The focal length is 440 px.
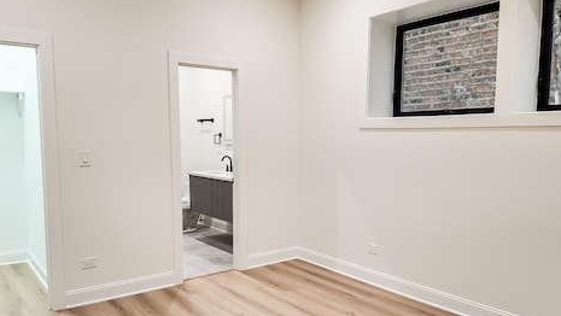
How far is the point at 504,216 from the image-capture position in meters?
2.94

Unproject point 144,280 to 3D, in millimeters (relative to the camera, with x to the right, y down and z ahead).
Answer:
(-1159, 1043, 3714)

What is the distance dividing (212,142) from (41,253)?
2.68 metres

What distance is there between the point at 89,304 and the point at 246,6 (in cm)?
294

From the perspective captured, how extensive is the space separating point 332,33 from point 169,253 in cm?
253

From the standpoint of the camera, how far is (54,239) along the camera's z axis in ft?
10.8

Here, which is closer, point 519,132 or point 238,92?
point 519,132

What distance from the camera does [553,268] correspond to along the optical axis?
2700 mm

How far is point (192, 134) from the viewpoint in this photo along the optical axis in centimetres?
628

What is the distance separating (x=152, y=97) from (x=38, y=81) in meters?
0.83

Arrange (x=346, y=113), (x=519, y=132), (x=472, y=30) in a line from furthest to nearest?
1. (x=346, y=113)
2. (x=472, y=30)
3. (x=519, y=132)

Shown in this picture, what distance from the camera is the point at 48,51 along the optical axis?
10.6ft

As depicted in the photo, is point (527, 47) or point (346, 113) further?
point (346, 113)

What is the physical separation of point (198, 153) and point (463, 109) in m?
3.86

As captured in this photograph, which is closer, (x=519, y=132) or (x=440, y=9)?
(x=519, y=132)

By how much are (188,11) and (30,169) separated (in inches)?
84.0

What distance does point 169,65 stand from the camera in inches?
148

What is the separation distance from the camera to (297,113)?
460 centimetres

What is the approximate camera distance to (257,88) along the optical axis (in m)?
4.30

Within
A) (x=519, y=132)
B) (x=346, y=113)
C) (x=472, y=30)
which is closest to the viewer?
(x=519, y=132)

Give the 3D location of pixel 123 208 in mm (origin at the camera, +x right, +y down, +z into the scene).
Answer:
(-1279, 410, 3587)

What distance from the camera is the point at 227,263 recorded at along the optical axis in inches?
178

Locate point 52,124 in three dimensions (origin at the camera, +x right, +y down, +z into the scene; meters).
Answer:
(-1.67, -0.24, 3.24)
